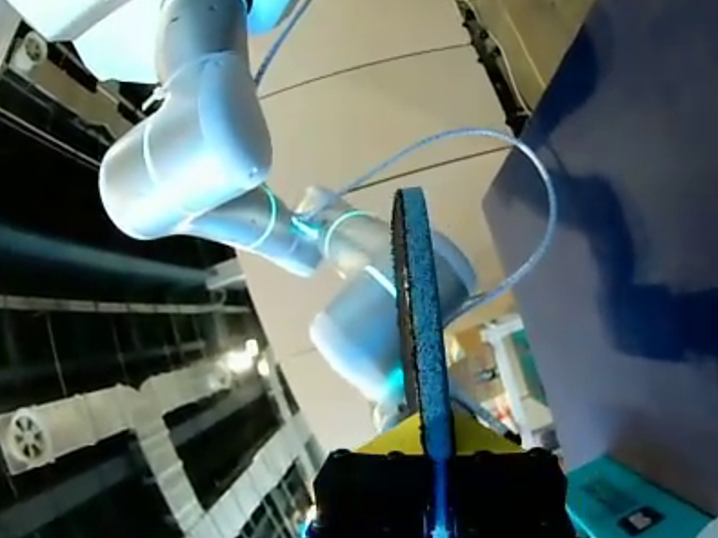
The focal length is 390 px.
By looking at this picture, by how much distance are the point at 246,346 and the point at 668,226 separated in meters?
8.83

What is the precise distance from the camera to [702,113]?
0.661 feet

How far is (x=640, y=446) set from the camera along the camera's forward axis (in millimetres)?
441

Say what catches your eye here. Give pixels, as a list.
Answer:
- insole (415, 313)

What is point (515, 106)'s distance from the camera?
6.895 ft

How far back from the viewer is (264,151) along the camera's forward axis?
0.36m

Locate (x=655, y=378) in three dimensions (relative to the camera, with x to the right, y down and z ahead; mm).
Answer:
(378, 150, 377)

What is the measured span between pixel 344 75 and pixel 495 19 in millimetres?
1018

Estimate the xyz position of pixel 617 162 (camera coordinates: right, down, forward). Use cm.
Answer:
(28.9, -12.5, 35.5)

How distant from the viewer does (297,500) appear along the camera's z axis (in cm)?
792.4

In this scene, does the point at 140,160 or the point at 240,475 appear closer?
the point at 140,160

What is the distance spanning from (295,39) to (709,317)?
8.731 ft

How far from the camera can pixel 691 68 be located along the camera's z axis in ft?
0.63

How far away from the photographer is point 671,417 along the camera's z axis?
0.35 meters

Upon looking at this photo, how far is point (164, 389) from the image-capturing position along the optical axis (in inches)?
222.74

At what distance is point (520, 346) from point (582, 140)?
1553 millimetres

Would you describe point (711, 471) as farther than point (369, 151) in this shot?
No

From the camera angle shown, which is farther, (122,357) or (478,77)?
(122,357)
